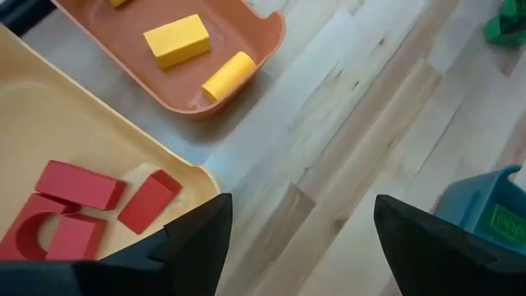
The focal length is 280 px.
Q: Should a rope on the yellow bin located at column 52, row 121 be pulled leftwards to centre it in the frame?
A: no
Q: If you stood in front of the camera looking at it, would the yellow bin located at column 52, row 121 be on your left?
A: no
